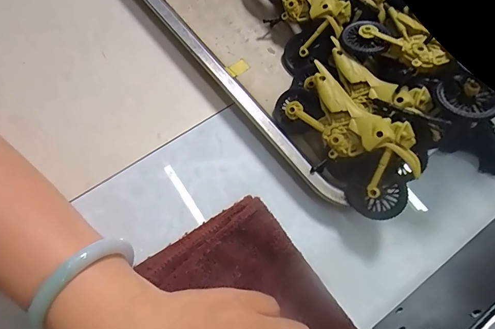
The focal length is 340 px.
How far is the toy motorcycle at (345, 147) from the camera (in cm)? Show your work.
Opposite edges: (281, 95), (405, 206)
Actual span ≈ 12.6 cm
Span in the image = √((405 - 281)² + (206 - 95)²) = 166 px
Distance = focal length × actual span / span in the image = 340 × 12.6 / 166 = 25.8 cm
